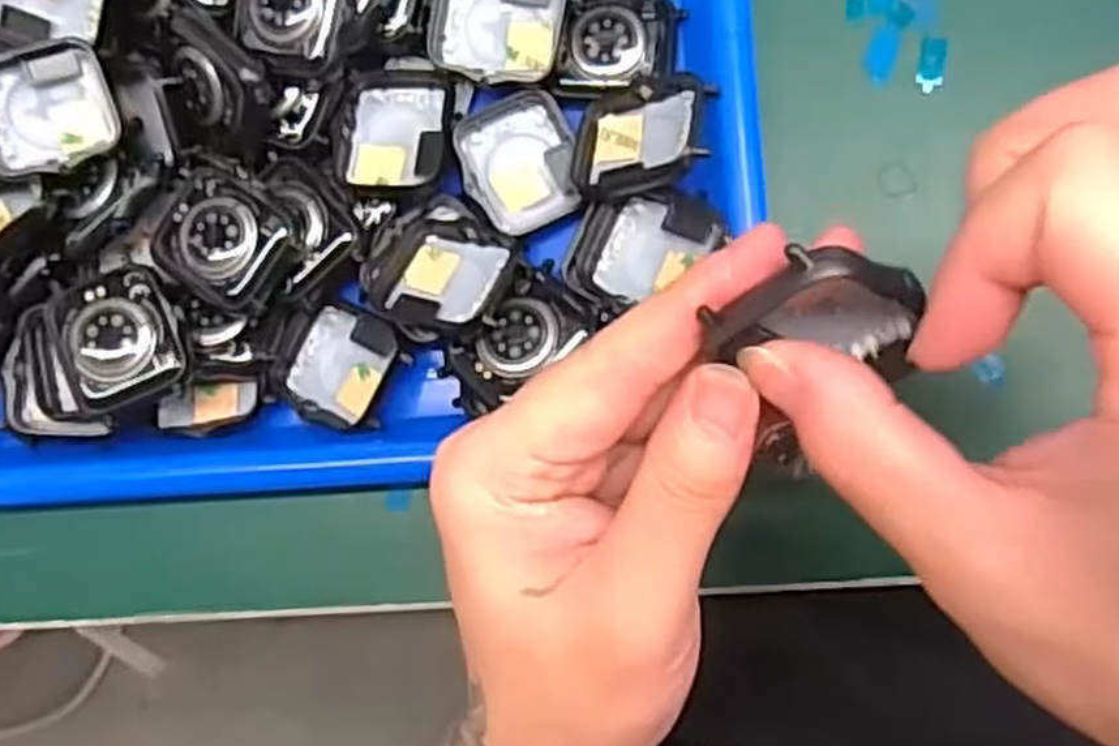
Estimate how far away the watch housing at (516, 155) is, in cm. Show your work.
Opposite edges: (490, 104), (551, 225)
True size ≈ 4.4 cm
Size in the image = √((551 - 490)² + (225 - 104)²) = 136 px
Focal length ≈ 1000 px
Distance = focal length · true size / size in the image = 1000 · 4.4 / 136 = 32.4 cm
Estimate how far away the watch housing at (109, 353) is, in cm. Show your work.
Opposite edges: (114, 271), (114, 418)
True size ≈ 4.5 cm
Size in the image = 418 - 271 = 147 px
Distance = focal length · true size / size in the image = 1000 · 4.5 / 147 = 30.6 cm
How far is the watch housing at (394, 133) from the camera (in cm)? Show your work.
Opposite edges: (394, 70), (394, 196)
True size ≈ 4.1 cm
Size in the image = 196 - 70 = 126 px
Distance = focal length · true size / size in the image = 1000 · 4.1 / 126 = 32.5 cm
